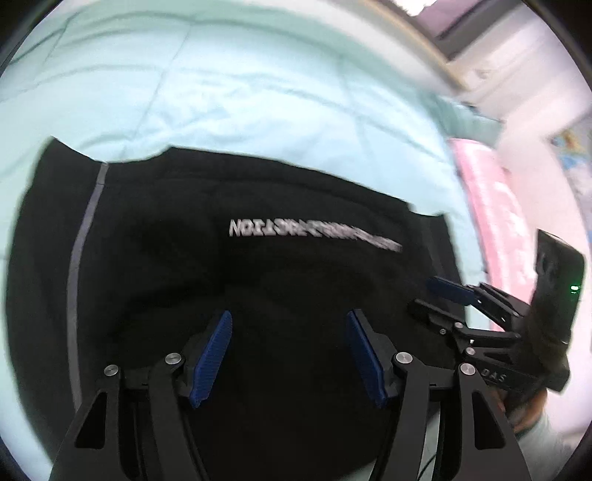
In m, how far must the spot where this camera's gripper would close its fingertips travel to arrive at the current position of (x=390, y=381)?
0.07

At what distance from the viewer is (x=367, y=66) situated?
1.542ft

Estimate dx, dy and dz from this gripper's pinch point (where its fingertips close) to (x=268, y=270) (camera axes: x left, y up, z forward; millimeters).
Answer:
(18, 21, 38)

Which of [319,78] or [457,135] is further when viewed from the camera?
[457,135]

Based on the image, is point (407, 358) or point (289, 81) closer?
point (407, 358)

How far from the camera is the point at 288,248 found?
17.7 centimetres

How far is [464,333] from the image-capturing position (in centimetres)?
13.0

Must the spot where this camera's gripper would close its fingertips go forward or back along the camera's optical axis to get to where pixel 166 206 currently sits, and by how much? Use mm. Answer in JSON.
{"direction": "forward", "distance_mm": 32}

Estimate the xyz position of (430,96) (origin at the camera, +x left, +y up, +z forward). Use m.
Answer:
(-0.498, 0.560, 0.567)

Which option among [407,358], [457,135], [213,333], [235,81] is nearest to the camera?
[407,358]

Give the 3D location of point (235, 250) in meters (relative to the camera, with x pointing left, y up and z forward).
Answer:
(0.043, 0.001, 0.169)

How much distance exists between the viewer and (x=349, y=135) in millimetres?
374

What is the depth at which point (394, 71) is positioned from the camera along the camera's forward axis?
20.11 inches

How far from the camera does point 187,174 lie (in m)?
0.18

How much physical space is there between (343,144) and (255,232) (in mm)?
275

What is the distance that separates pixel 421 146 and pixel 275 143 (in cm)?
45.2

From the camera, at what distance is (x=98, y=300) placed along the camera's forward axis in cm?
11.7

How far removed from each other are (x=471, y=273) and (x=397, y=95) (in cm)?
55.2

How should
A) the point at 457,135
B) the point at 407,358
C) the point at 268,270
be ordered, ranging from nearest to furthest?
the point at 407,358, the point at 268,270, the point at 457,135

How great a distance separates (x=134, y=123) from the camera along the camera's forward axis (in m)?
0.20

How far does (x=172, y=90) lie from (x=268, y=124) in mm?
158

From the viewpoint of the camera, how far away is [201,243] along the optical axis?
163mm

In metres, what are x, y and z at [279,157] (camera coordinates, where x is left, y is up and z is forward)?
(0.016, 0.124, 0.282)

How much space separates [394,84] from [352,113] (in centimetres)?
31.1

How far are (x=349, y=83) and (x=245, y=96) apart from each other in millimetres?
315

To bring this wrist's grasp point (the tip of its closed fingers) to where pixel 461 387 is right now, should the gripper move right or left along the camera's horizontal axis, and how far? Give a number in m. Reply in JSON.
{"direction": "right", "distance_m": 0.059}

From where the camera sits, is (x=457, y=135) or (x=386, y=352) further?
(x=457, y=135)
